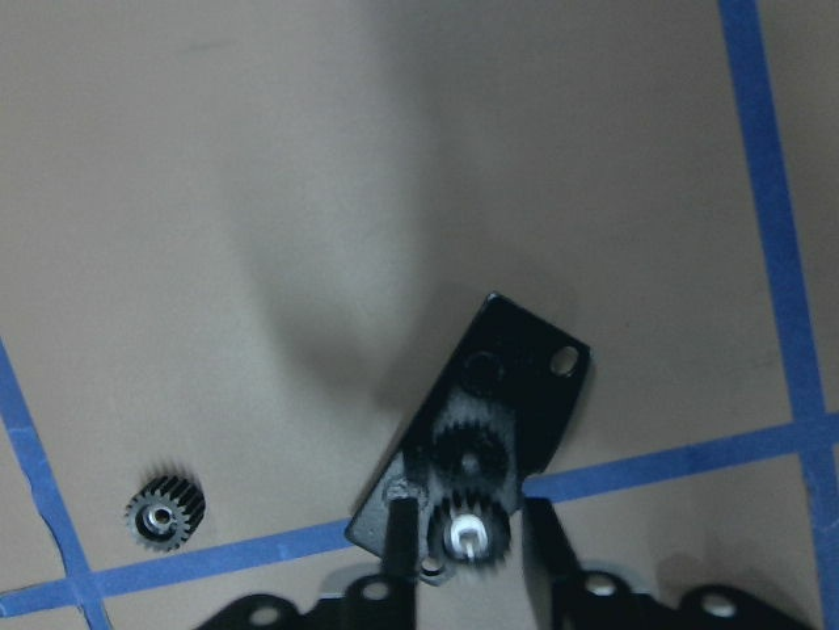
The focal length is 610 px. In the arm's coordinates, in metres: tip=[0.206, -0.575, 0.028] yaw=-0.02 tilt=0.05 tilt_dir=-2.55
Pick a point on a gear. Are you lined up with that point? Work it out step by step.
Gear: at (164, 512)
Where the gripper would land: (470, 535)
Error right in the picture ≈ -0.095 m
Error up in the picture ≈ -0.006 m, after correcting for the viewing angle (in raw pixels, the point is above the landing spot)
Picture right, in the arm's axes = (cos(yaw), sin(yaw)) = (cos(-0.02), sin(-0.02)) = (1.000, -0.020)
Picture up, in the arm's axes = (-sin(yaw), cos(yaw)) = (0.020, 1.000)
Move = error right × picture right + error up × picture up = -0.095 × (1.000, -0.020) + (-0.006) × (0.020, 1.000) = (-0.095, -0.004) m
Target = tip + move = (0.206, -0.575) + (-0.095, -0.004) = (0.111, -0.579) m
Length of the move = √((-0.095)² + (-0.004)²) = 0.095 m
Lined up (within 0.02 m)? 0.095 ≥ 0.02, so no
